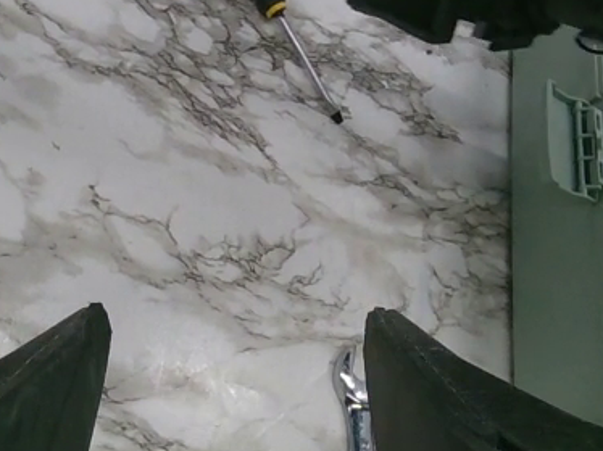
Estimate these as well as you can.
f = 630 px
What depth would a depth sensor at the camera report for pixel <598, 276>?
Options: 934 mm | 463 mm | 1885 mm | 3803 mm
463 mm

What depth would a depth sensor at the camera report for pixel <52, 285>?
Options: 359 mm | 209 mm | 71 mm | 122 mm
359 mm

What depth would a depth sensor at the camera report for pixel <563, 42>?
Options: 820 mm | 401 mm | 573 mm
573 mm

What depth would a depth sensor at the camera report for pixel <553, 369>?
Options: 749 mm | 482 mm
482 mm

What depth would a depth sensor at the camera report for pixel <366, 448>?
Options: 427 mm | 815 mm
427 mm

